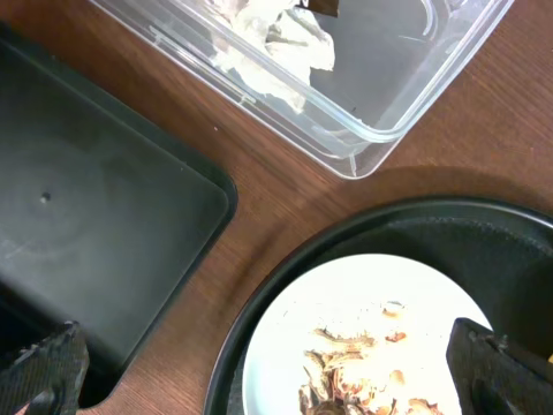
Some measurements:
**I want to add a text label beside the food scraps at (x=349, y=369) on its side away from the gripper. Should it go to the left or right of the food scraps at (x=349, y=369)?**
right

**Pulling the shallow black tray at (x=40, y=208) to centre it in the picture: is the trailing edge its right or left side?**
left

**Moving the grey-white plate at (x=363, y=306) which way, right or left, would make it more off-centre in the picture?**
right

